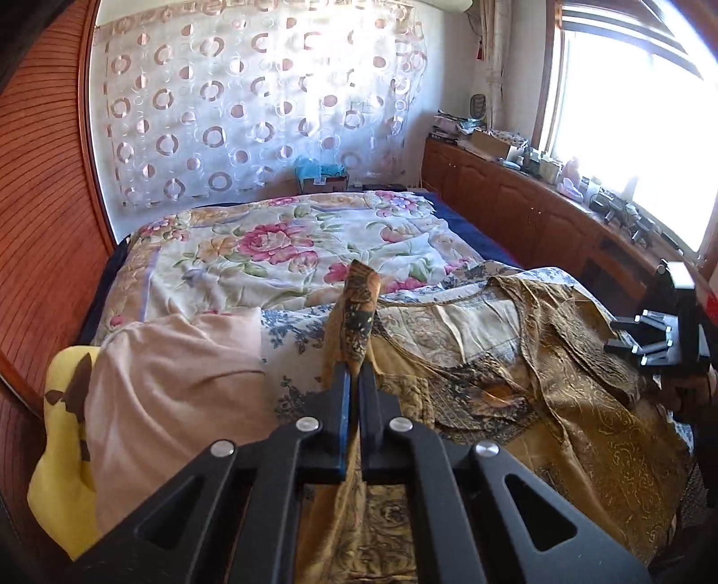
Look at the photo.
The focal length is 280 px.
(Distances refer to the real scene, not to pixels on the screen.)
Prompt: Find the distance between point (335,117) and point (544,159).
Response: 1.44 meters.

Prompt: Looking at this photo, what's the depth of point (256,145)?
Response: 1.52 meters.

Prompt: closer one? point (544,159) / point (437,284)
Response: Point (437,284).

